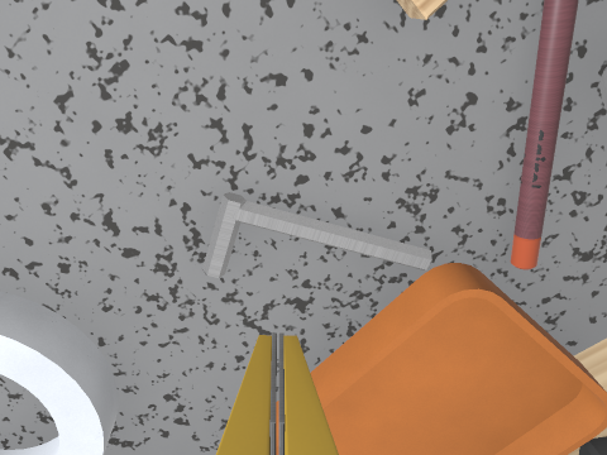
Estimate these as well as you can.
Checking: how far is the hex key at 302,228 from my camera right now? [inches] Just the number.
7

How far into the scene is the pen at 543,128, counting from the camera? [inches] Just the number.
7

In this photo, does the tray at 457,378 lie less than 7 inches from the point the shot was taken from? (Y/N)
N.

Estimate the true distance between the pen at 543,128 and point 199,279. [inches] Just the number.
6

Say the depth of point 600,449. [inches] Just the number.
10

Check whether the distance from the camera to point 464,17 is below 9.3 inches. (Y/N)
Y.

